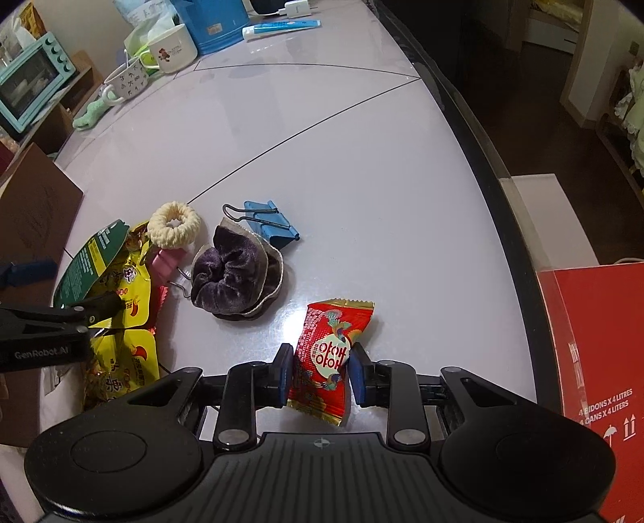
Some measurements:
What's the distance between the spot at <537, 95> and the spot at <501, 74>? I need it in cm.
About 28.6 centimeters apart.
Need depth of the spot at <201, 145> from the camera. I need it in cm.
It's about 28.8 centimeters away.
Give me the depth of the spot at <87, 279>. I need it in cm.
Roughly 19.0 centimeters.
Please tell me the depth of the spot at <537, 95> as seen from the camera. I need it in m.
It's roughly 1.263 meters from the lens.
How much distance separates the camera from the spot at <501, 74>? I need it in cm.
Approximately 137.9 centimeters.
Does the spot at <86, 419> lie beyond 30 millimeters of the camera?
Yep
